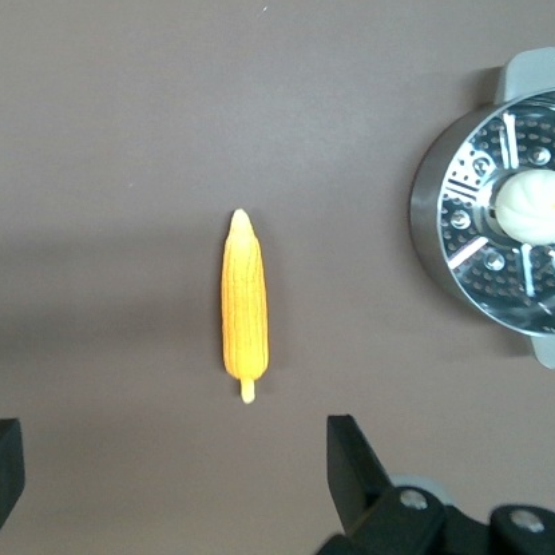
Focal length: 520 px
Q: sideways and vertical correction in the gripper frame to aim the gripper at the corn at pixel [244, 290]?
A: right: 2.0 in, down: 1.7 in
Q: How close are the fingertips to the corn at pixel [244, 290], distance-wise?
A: 15.4 in
